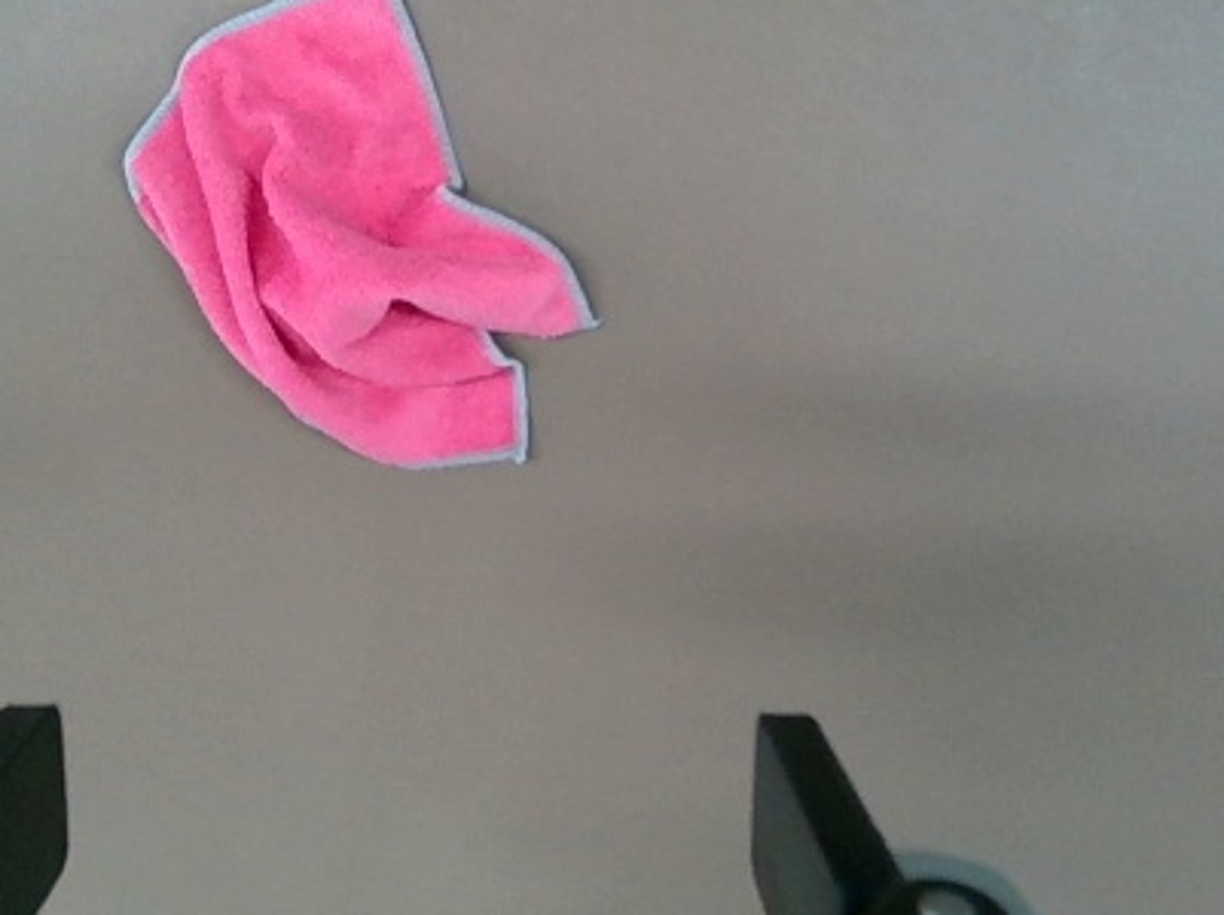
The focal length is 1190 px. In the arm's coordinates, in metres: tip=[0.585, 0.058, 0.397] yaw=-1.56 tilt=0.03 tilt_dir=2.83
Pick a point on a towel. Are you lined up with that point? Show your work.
Towel: pixel (291, 169)
Going straight down, the gripper lands at: (474, 321)
Offset right in the picture ~ -0.082 m
Offset up in the picture ~ 0.071 m
Picture right, in the arm's axes = (cos(yaw), sin(yaw)) = (cos(-1.56), sin(-1.56)) = (0.011, -1.000)
Picture up, in the arm's axes = (-sin(yaw), cos(yaw)) = (1.000, 0.011)
Move = offset right * picture right + offset up * picture up = -0.082 * (0.011, -1.000) + 0.071 * (1.000, 0.011) = (0.070, 0.083) m
Target = tip + move = (0.585, 0.058) + (0.070, 0.083) = (0.655, 0.141) m
Distance to move = sqrt(0.070**2 + 0.083**2) = 0.109 m
Lined up (within 0.02 m)? 0.109 >= 0.02, so no
